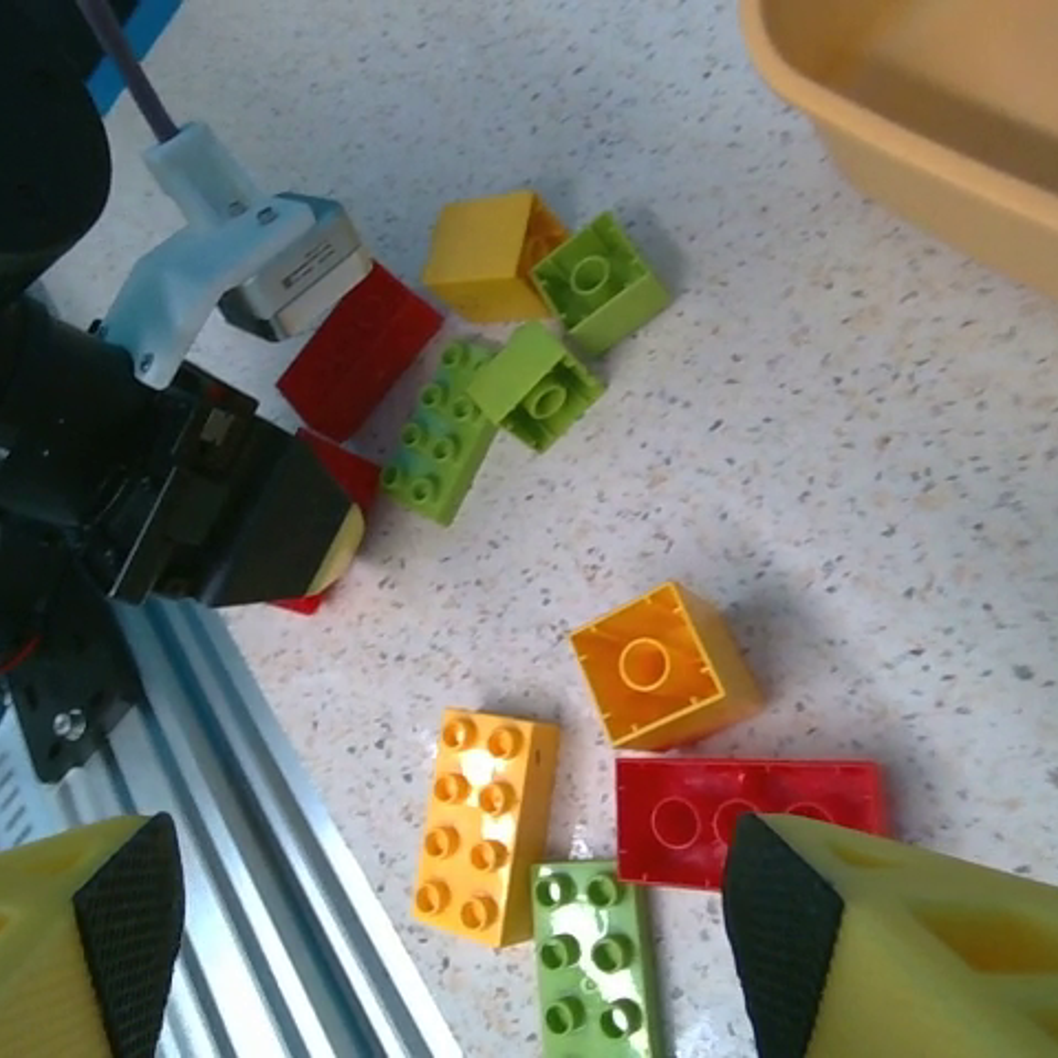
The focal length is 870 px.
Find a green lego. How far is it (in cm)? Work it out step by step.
Pixel: (596, 281)
Edge pixels: (567, 242), (632, 331)
Span in the image = sqrt((632 - 567)^2 + (331 - 242)^2) = 110 px
Physical span ≈ 3.6 cm
Distance from the camera = focal length * physical span / span in the image = 870 * 3.6 / 110 = 28.5 cm
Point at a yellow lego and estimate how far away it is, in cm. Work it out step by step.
Pixel: (492, 776)
Edge pixels: (469, 938), (500, 718)
Span in the image = sqrt((500 - 469)^2 + (938 - 718)^2) = 222 px
Physical span ≈ 6.2 cm
Distance from the camera = focal length * physical span / span in the image = 870 * 6.2 / 222 = 24.3 cm
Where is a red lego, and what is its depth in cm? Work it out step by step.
Pixel: (371, 340)
Edge pixels: (304, 421), (409, 291)
Span in the image = sqrt((409 - 304)^2 + (421 - 291)^2) = 167 px
Physical span ≈ 6.3 cm
Distance from the camera = focal length * physical span / span in the image = 870 * 6.3 / 167 = 32.8 cm
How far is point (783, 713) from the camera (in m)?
0.231
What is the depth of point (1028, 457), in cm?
21.4
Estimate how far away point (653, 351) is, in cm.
28.0
